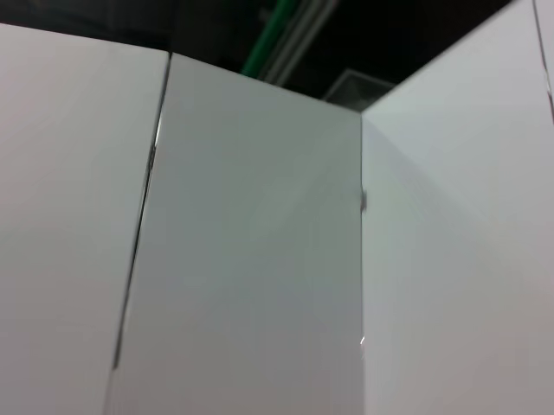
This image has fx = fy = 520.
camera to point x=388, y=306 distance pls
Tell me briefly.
Somewhere near 87.2 cm.

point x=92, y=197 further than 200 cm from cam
no

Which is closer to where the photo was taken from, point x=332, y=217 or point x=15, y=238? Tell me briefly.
Point x=15, y=238 is closer.

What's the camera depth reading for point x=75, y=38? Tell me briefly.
Looks like 93.2 cm.

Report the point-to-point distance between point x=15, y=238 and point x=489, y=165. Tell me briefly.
Roughly 69.5 cm.

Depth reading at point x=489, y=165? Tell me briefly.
I'd estimate 76.6 cm.

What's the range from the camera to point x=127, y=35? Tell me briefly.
Roughly 312.0 cm.

